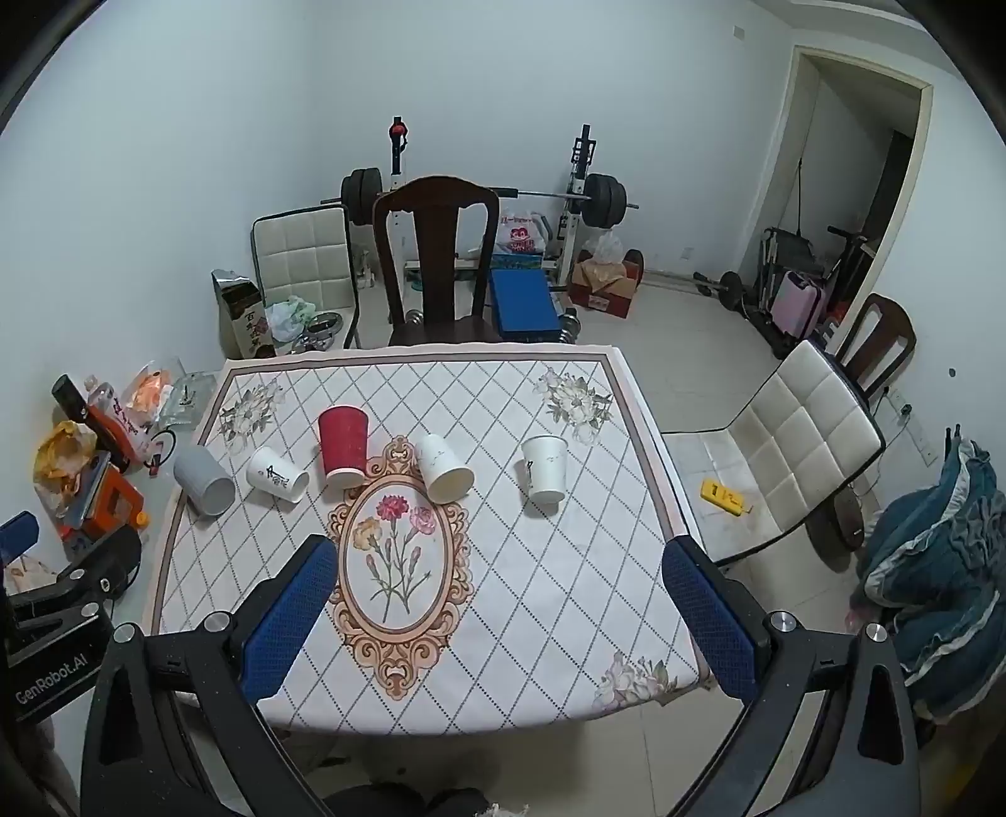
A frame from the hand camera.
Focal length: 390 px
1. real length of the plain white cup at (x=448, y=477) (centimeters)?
10.0 centimeters or so.
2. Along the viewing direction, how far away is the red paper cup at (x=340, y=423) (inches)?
About 22.0 inches from the camera.
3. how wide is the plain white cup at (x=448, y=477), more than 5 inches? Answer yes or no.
No
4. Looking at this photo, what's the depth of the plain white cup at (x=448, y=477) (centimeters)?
Looks like 53.7 centimeters.
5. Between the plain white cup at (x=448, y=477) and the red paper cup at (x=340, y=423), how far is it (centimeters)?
The distance is about 19.0 centimeters.
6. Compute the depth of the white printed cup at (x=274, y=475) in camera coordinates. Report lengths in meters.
Looks like 0.511 meters.
